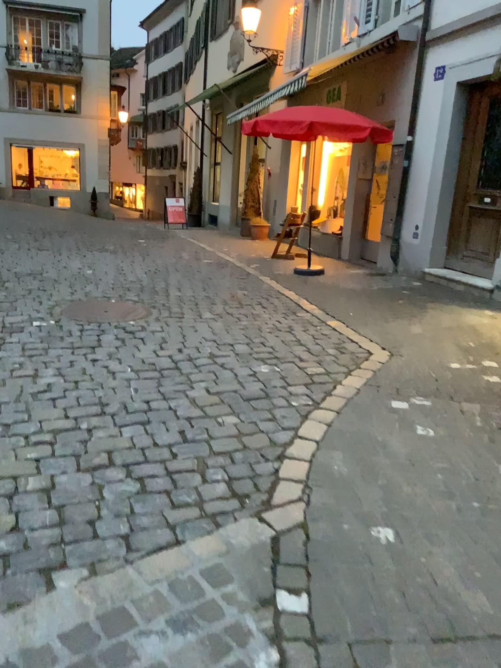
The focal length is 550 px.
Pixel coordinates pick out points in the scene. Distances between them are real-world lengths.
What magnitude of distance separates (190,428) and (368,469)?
3.09 ft

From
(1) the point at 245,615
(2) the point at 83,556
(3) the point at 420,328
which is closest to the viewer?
(1) the point at 245,615

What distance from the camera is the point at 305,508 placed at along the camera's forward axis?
2.28m

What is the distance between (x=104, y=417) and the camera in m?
2.95

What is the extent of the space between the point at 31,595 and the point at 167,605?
423 millimetres

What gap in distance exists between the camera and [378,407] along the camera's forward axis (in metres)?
3.31

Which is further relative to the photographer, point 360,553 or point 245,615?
point 360,553

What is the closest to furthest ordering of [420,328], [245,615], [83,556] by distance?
[245,615]
[83,556]
[420,328]

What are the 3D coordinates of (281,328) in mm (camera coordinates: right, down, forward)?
(278, 18, 4754)

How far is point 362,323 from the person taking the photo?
4.98 metres

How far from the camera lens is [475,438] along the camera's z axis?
2.95 m

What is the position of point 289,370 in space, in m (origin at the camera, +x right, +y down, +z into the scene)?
(0.28, 0.30, 3.84)

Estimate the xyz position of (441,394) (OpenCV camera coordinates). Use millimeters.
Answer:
(1218, 429, 3520)

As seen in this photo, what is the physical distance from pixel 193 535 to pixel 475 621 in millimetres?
991

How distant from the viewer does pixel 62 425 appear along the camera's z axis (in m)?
2.82

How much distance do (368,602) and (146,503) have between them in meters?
0.95

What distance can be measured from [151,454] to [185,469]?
0.69 ft

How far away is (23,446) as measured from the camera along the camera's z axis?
2.58 meters

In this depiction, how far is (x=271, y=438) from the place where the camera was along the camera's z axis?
288cm

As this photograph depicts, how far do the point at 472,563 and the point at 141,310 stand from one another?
11.8 feet

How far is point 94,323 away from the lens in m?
4.52

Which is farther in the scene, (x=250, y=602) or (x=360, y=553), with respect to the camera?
(x=360, y=553)

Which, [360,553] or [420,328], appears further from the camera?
[420,328]
